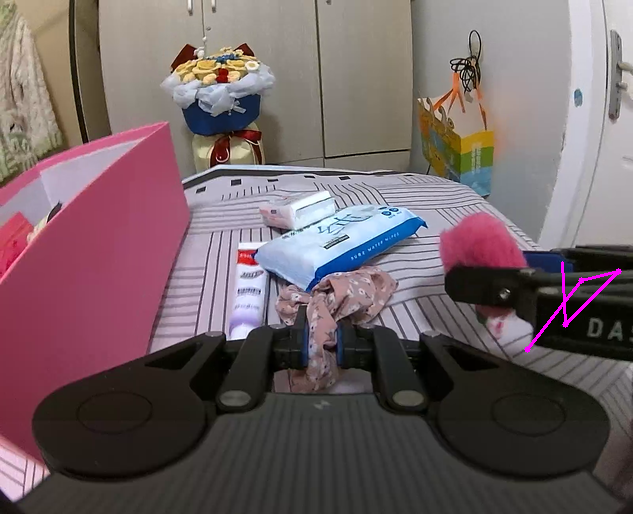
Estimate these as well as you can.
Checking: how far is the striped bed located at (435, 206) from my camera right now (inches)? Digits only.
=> 13.3
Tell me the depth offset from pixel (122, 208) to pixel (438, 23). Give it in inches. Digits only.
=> 21.8
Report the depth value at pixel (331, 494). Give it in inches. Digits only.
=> 1.4
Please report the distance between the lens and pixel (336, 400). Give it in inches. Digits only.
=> 2.4
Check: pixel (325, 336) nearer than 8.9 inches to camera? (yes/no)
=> yes
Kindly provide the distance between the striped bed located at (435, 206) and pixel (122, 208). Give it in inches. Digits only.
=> 12.7
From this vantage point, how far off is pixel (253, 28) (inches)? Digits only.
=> 27.8
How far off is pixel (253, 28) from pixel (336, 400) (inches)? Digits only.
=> 38.1
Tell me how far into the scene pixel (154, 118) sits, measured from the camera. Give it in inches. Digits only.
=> 30.1
